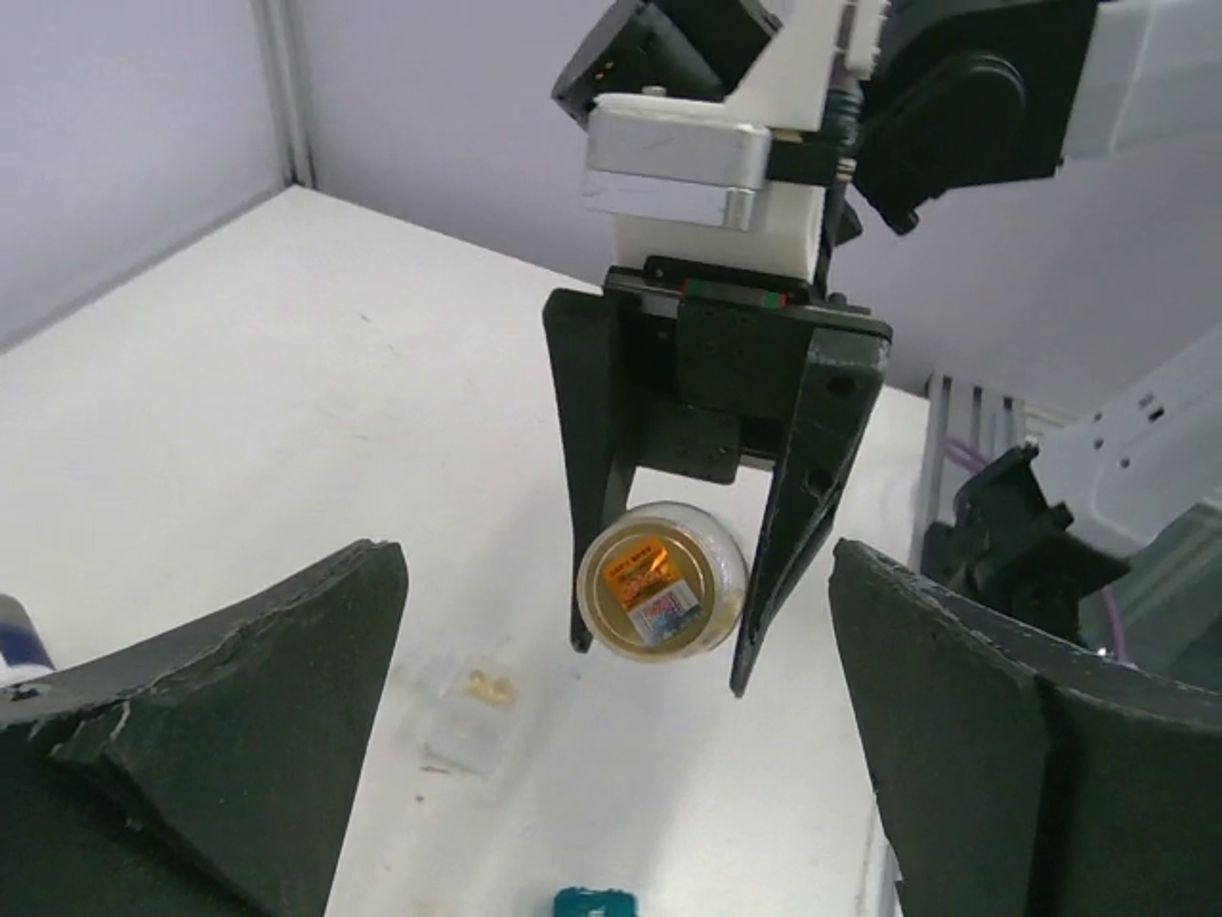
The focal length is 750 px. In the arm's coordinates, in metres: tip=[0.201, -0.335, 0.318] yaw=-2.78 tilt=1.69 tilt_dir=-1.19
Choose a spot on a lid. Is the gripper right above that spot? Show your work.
Lid: at (659, 579)
Spot straight below the gripper: below the picture
Error right in the picture ≈ 0.019 m
Error up in the picture ≈ 0.030 m
Picture right, in the arm's axes = (cos(yaw), sin(yaw)) = (cos(-2.78), sin(-2.78)) = (-0.935, -0.354)
Picture up, in the arm's axes = (-sin(yaw), cos(yaw)) = (0.354, -0.935)
Move = error right × picture right + error up × picture up = 0.019 × (-0.935, -0.354) + 0.030 × (0.354, -0.935) = (-0.007, -0.035) m
Goal = tip + move = (0.201, -0.335) + (-0.007, -0.035) = (0.194, -0.370) m
Distance to move = √((-0.007)² + (-0.035)²) = 0.036 m
Lined up (within 0.02 m)? 0.036 ≥ 0.02, so no
